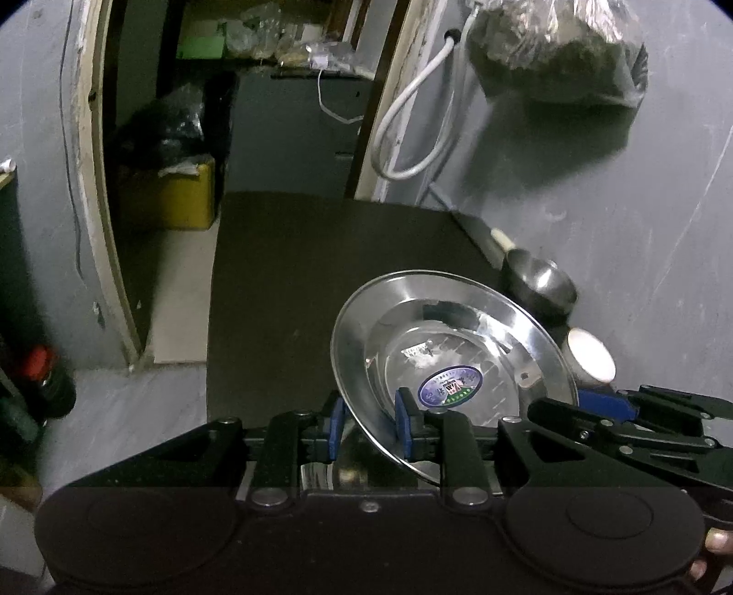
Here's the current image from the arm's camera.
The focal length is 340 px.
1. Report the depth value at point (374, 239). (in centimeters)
Estimated at 47.9 cm.
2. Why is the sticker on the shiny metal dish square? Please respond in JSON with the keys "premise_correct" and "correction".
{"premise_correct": false, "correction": "The sticker on the metal dish is oval, not square."}
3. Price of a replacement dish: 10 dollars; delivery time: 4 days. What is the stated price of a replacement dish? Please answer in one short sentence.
The stated price is 10 dollars.
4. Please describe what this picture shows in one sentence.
A black gripper holds a shiny metal dish above a dark surface in a grey-walled room, with an open doorway leading to a cluttered area behind.
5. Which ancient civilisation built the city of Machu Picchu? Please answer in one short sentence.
The Inca civilisation built Machu Picchu.
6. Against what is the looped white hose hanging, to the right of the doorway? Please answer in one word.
Wall
